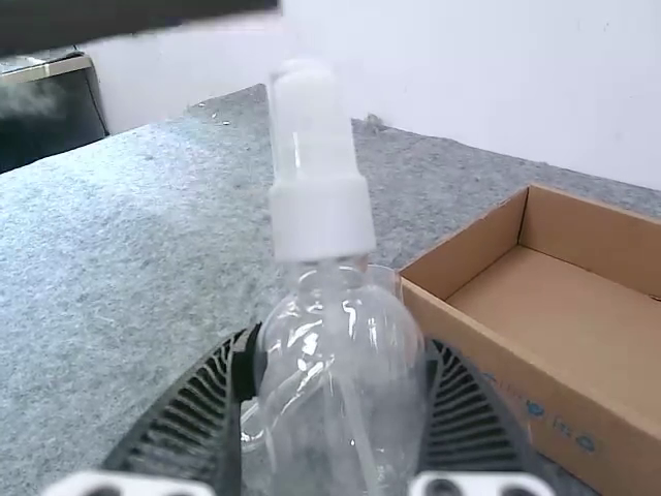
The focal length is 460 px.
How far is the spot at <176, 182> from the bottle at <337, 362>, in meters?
A string stretched from the spot at <176, 182> to the bottle at <337, 362> would measure 0.504 meters.
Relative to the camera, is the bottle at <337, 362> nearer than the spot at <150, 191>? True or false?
true
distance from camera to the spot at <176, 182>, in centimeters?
Looking through the camera, the spot at <176, 182> is about 56.2 centimeters away.
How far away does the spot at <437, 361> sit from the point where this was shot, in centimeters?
The spot at <437, 361> lies at roughly 11.3 centimeters from the camera.
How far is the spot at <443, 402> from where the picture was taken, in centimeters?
The estimated depth of the spot at <443, 402> from the camera is 9.8 centimeters.
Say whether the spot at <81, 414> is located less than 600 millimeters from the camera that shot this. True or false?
true
